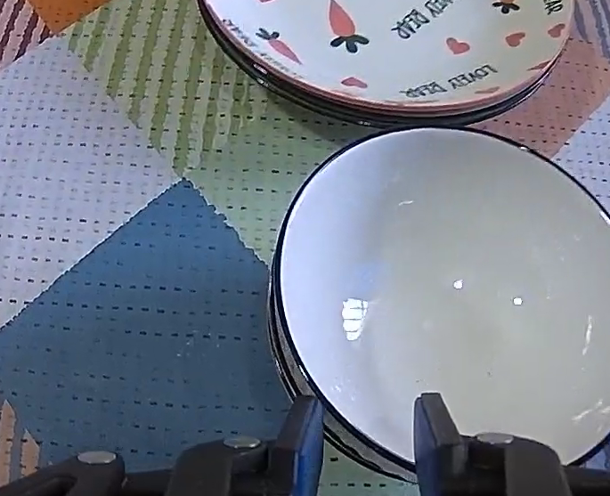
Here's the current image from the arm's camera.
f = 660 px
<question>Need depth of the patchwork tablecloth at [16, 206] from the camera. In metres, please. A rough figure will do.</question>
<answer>0.29 metres or so.</answer>
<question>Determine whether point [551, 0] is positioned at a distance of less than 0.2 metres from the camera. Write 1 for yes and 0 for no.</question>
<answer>0</answer>
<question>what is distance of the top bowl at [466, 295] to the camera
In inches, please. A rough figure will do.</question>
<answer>8 inches, roughly.</answer>
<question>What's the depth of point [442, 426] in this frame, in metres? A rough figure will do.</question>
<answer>0.12 metres, roughly.</answer>
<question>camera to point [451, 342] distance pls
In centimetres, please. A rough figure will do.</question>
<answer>I'd estimate 19 centimetres.</answer>
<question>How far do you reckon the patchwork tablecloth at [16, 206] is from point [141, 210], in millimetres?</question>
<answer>roughly 61 millimetres</answer>
